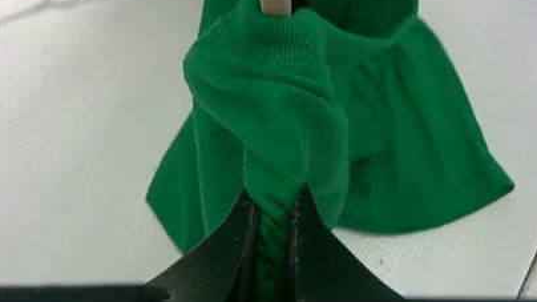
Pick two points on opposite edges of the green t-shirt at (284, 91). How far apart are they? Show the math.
Actual span ≈ 25.8 cm
Opposite edges: (174, 142), (427, 27)
Span in pixels = sqrt((427 - 174)^2 + (142 - 27)^2) = 278 px
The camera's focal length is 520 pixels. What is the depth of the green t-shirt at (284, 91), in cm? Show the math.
Distance from the camera = focal length * actual span / span in pixels = 520 * 25.8 / 278 = 48.3 cm
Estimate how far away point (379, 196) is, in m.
0.43
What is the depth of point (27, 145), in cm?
40.8
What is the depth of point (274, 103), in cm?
12.4
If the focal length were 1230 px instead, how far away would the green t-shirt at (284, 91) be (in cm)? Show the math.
Distance from the camera = focal length * actual span / span in pixels = 1230 * 25.8 / 278 = 114.2 cm
